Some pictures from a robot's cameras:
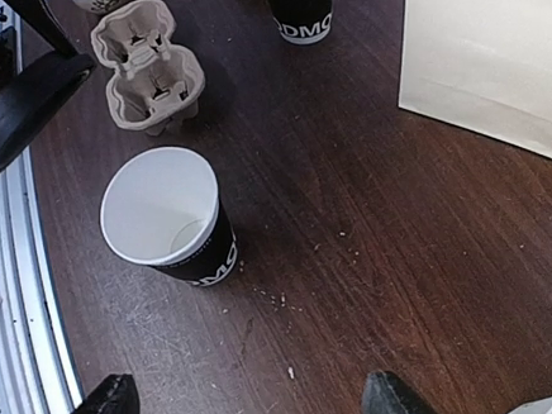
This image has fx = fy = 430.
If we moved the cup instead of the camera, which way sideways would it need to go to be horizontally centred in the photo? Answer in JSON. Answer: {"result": "right"}
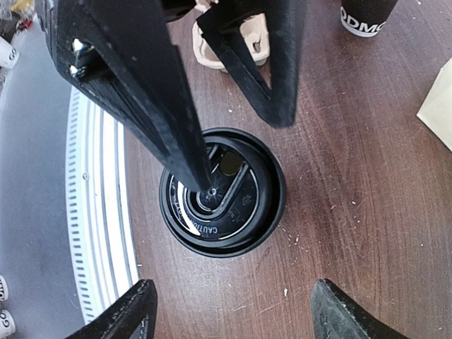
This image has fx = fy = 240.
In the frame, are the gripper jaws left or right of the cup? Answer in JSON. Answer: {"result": "left"}
